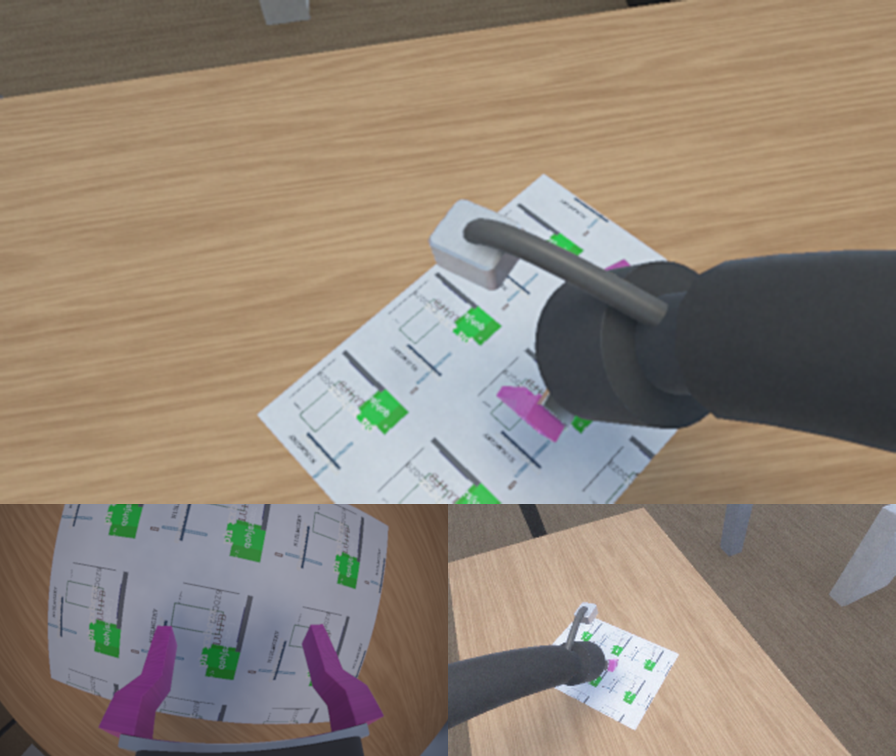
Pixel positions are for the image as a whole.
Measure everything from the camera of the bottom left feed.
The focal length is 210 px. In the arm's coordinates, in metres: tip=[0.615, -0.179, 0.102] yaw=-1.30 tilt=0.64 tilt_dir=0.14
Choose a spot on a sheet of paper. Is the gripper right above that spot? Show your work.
Sheet of paper: pixel (209, 583)
Spot straight below the gripper: (231, 619)
Error right in the picture ≈ -0.016 m
Error up in the picture ≈ 0.026 m
Picture right, in the arm's axes = (cos(yaw), sin(yaw)) = (cos(-1.30), sin(-1.30)) = (0.267, -0.964)
Picture up, in the arm's axes = (-sin(yaw), cos(yaw)) = (0.964, 0.267)
Move = error right × picture right + error up × picture up = -0.016 × (0.267, -0.964) + 0.026 × (0.964, 0.267) = (0.021, 0.022) m
New position = tip + move = (0.615, -0.179) + (0.021, 0.022) = (0.636, -0.157) m
Distance to move = √(0.021² + 0.022²) = 0.030 m
Lined up (within 0.02 m)? 0.030 ≥ 0.02, so no
